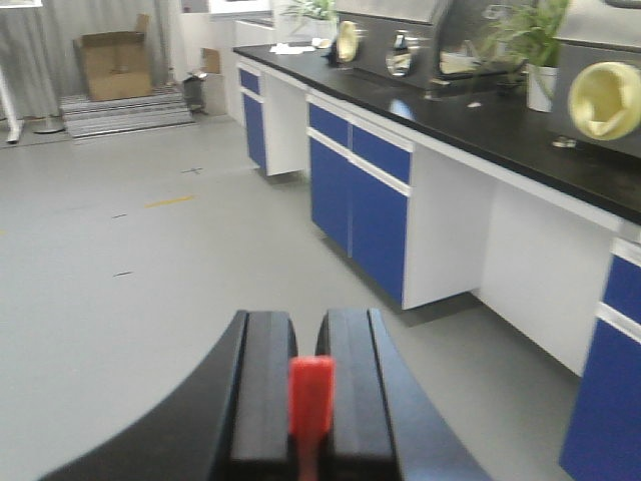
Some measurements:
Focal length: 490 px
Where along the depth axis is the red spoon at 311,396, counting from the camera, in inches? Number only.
3.1
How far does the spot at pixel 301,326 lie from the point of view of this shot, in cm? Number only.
172.3
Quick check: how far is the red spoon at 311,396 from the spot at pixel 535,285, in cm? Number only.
164.9
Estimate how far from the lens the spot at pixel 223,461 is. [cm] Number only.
7.1
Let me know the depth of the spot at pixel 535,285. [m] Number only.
1.559
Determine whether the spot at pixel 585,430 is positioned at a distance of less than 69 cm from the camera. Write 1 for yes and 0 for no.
0
